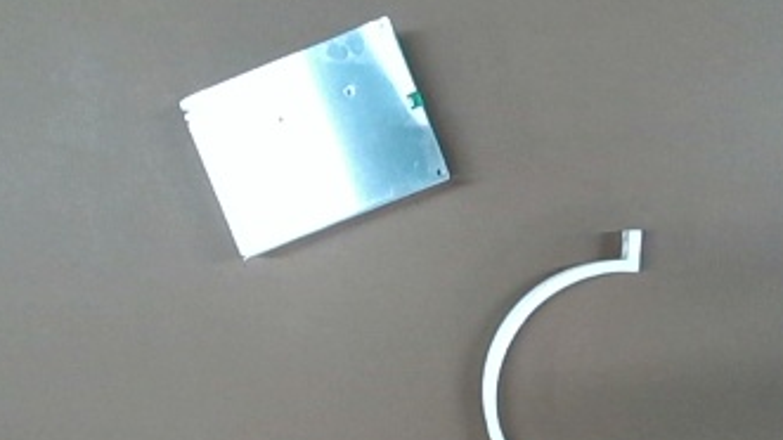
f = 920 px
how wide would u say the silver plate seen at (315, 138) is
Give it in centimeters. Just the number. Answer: 12.9
